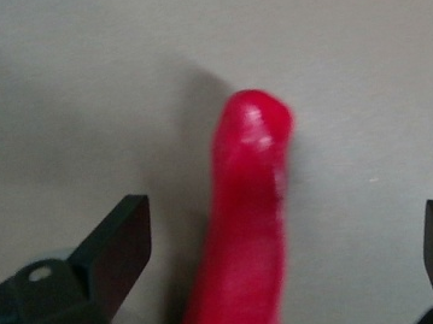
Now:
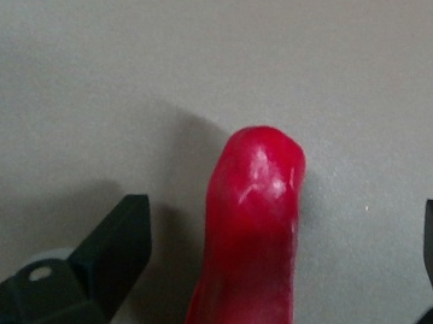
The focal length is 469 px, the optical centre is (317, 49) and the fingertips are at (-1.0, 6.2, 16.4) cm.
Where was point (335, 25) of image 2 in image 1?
[362, 13]
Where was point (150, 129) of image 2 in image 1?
[170, 82]
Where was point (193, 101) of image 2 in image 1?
[211, 61]
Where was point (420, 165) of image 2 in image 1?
[428, 151]
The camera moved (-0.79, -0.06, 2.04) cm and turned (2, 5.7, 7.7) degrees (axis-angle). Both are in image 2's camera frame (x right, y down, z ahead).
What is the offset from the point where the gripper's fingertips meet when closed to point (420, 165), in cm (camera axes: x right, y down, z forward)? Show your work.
Same point in image 1: (428, 151)
Lens distortion: small
Without the rotation = (428, 151) rotated by (-2, -5.7, -7.7) degrees = (394, 153)
Shift in x = 394 − 420 = -26 px
Pixels from centre = 394 − 317 = 77 px
Depth = (focal length × move right − pixels from centre × move ahead) ÷ shift = (469 × (-0.79) − 77 × 2.04) ÷ (-26) = (-370.51 − 157.08) ÷ (-26) = -527.59 ÷ (-26) = 20.3 cm
Right of the camera = (x − centre x) × depth ÷ focal length = (420 − 317) × 20.3 ÷ 469 = 4.5 cm
Down from the camera = (y − centre y) × depth ÷ focal length = (165 − 49) × 20.3 ÷ 469 = 5.0 cm
From the fingertips = (right, down, depth) − fingertips = (4.5, 5.0, 20.3) − (-1.0, 6.2, 16.4) = (5.5, -1.2, 3.9) cm
Between the fingers? no
